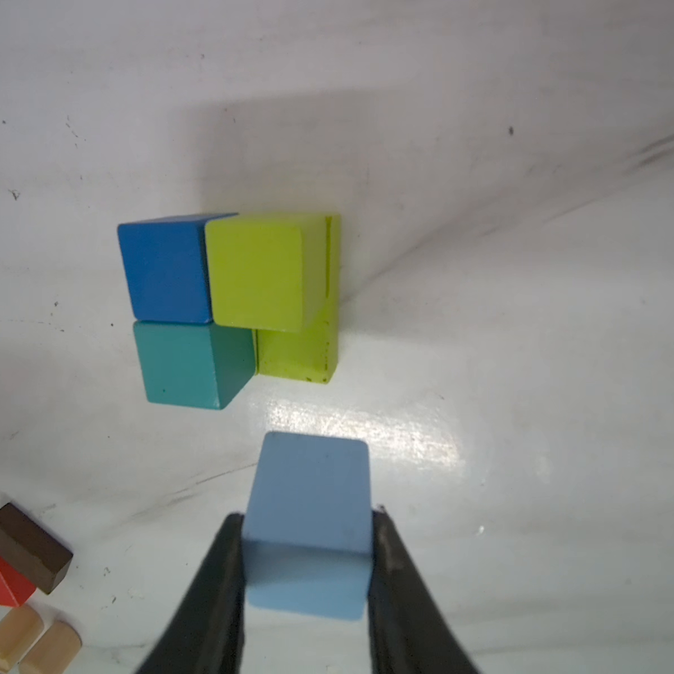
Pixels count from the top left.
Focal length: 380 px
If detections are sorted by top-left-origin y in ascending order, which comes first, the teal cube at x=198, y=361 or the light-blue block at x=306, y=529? the teal cube
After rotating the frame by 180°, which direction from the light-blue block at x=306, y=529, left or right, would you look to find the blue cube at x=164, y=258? right
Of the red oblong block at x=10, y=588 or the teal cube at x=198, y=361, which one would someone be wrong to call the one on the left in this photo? the teal cube
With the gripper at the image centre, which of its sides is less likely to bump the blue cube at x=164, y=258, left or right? right
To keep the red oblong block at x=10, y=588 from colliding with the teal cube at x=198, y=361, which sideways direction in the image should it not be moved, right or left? right
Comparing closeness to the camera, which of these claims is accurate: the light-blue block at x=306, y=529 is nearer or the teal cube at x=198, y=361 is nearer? the light-blue block is nearer
